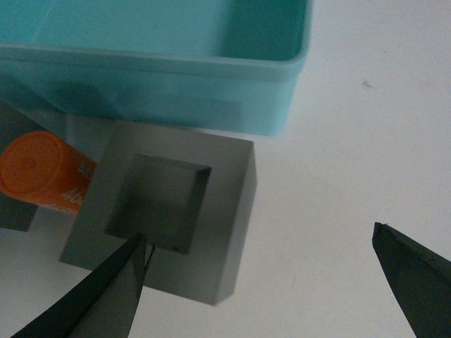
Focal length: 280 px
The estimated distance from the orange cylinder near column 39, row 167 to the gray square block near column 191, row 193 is 99mm.
